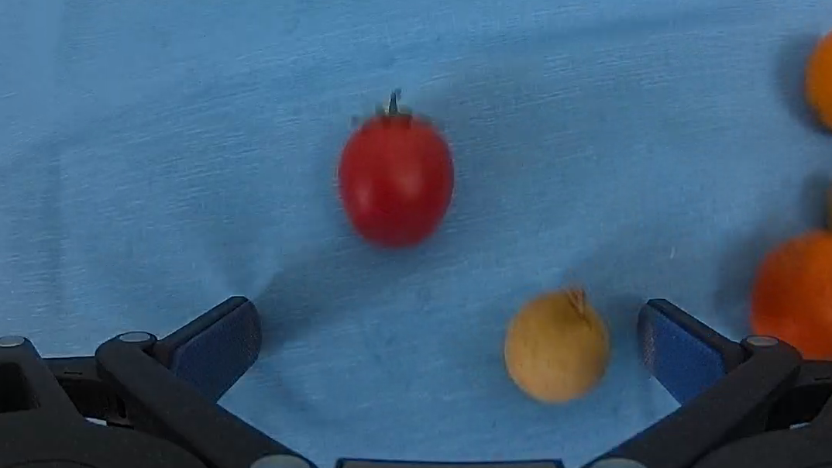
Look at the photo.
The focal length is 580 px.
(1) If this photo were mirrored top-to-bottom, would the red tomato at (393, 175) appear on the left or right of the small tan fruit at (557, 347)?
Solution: Left.
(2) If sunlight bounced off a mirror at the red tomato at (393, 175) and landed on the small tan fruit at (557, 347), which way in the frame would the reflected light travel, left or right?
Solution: Right.
